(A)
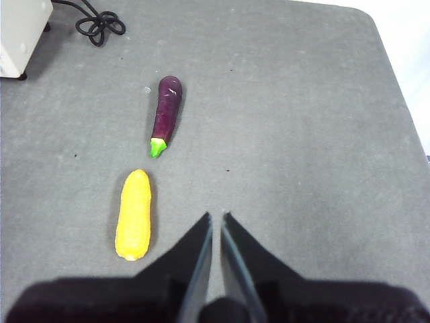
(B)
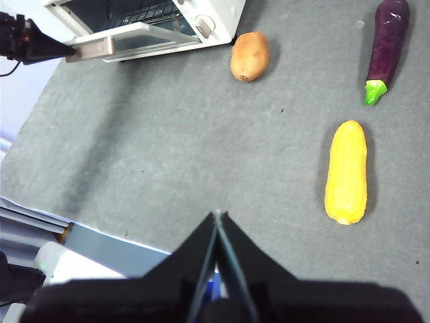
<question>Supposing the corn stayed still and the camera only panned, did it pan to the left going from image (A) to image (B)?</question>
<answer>yes</answer>
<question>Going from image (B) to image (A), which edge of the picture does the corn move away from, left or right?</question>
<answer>right</answer>
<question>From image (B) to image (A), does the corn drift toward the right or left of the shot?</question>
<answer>left</answer>
